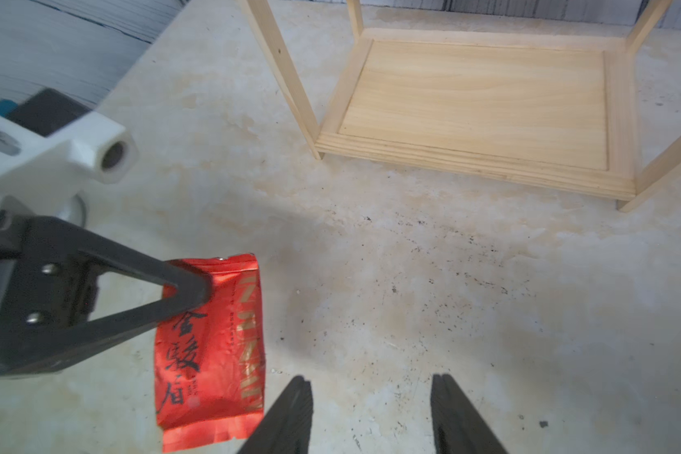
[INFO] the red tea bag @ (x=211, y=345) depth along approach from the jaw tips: 4 centimetres.
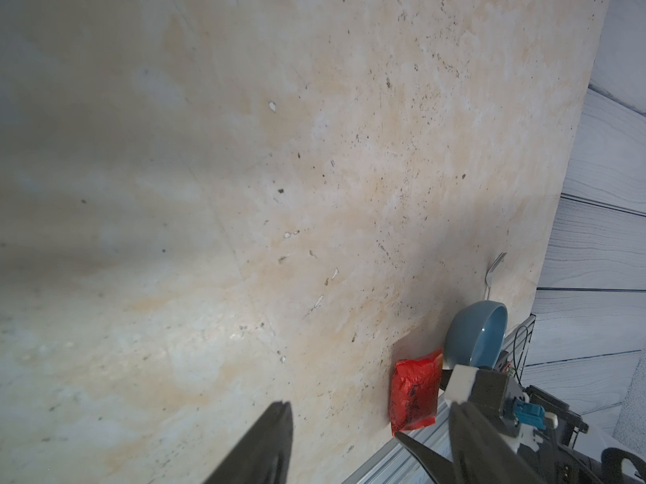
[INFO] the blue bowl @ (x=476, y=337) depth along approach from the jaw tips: 18 centimetres.
